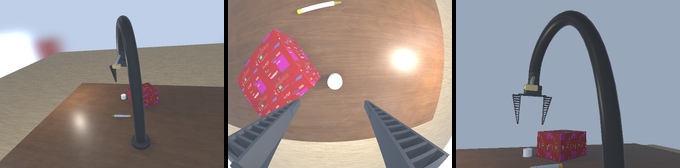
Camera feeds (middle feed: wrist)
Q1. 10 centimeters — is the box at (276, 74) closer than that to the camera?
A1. no

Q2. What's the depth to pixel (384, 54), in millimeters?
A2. 255 millimeters

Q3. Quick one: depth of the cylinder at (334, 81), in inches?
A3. 9.4 inches

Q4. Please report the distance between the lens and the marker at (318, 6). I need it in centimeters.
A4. 20.5 centimeters

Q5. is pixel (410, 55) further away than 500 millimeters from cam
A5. no

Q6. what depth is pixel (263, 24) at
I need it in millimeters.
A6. 212 millimeters

